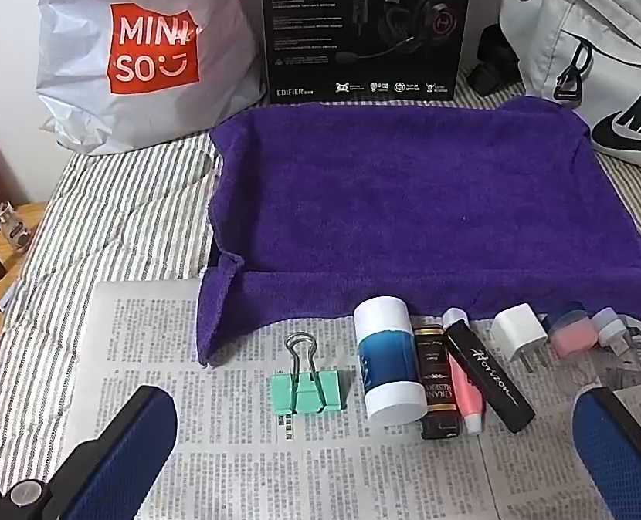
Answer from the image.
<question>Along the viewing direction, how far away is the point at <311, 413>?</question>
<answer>Roughly 0.287 metres</answer>
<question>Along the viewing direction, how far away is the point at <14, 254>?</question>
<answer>Roughly 0.618 metres</answer>
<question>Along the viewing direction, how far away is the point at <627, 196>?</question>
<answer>Roughly 0.402 metres</answer>
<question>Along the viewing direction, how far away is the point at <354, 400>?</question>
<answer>Roughly 0.292 metres</answer>
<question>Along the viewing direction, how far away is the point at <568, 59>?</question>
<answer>Roughly 0.390 metres</answer>
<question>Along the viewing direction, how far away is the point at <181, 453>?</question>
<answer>Roughly 0.270 metres</answer>
